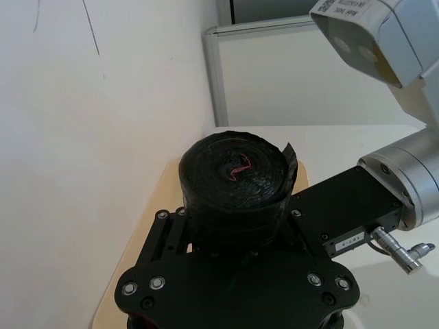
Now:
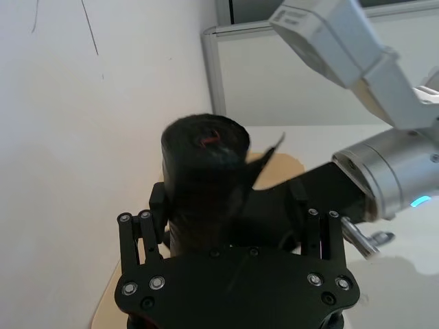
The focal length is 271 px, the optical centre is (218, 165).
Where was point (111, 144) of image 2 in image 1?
[112, 143]
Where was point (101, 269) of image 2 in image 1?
[101, 269]
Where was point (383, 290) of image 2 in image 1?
[385, 290]
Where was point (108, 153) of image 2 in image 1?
[109, 153]
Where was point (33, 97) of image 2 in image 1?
[34, 96]
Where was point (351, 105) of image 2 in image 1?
[352, 105]
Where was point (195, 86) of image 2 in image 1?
[196, 86]
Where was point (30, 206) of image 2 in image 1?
[31, 206]
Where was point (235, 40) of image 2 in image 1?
[236, 40]
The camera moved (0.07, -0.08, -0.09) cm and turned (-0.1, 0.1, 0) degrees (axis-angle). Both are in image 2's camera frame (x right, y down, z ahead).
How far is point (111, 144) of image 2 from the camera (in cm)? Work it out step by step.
In image 1: (112, 143)
Lens distortion: small
With the camera's turn undone = (112, 143) rotated by (0.1, -0.1, 0) degrees = (111, 143)
Shift in y = 143 - 144 = -1 px, too small to triangulate
Depth ~ 32.8 cm
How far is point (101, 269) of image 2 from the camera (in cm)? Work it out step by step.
In image 1: (101, 269)
Lens distortion: small
With the camera's turn undone = (101, 269) rotated by (0.1, -0.1, 0) degrees = (101, 269)
Shift in x = 101 - 101 = 0 px, too small to triangulate
Depth ~ 32.9 cm
